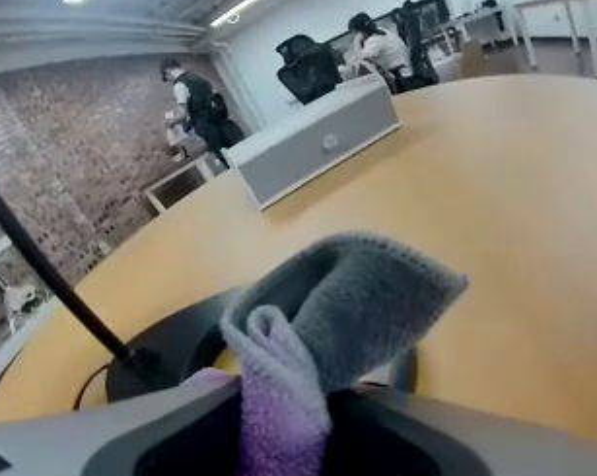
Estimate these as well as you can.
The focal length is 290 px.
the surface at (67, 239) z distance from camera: 197.0 cm
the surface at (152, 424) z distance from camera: 6.5 cm
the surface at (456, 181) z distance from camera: 22.7 cm
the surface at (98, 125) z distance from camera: 250.5 cm
